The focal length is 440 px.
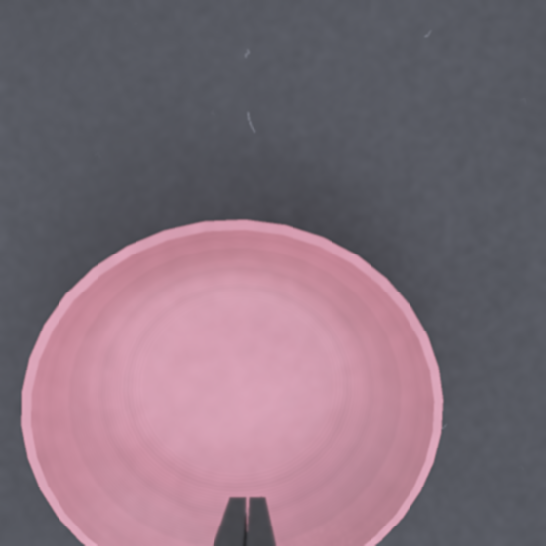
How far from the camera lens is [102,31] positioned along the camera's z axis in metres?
0.15

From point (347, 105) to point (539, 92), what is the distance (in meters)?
0.07

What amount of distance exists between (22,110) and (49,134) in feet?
0.04

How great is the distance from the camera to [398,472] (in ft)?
0.56

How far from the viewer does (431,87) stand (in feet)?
0.53

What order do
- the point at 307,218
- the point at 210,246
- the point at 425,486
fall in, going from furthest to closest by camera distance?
the point at 425,486 > the point at 307,218 > the point at 210,246

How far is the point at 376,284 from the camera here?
14.6 cm

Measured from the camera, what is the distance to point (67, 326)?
0.15m

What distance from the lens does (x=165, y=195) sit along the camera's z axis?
0.17 meters

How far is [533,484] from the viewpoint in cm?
20.5

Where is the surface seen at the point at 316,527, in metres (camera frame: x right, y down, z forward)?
(0.018, 0.104, 0.180)

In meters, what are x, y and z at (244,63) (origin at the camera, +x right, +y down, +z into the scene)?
(-0.010, -0.074, 0.158)

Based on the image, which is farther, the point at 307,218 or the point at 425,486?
the point at 425,486

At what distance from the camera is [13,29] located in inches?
5.96

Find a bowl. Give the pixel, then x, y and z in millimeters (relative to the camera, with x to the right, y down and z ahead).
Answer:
(231,392), at (-17, 49, 182)

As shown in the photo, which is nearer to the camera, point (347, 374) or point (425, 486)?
point (347, 374)

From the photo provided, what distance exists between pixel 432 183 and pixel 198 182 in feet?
0.29

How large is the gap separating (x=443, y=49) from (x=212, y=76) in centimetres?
8.4
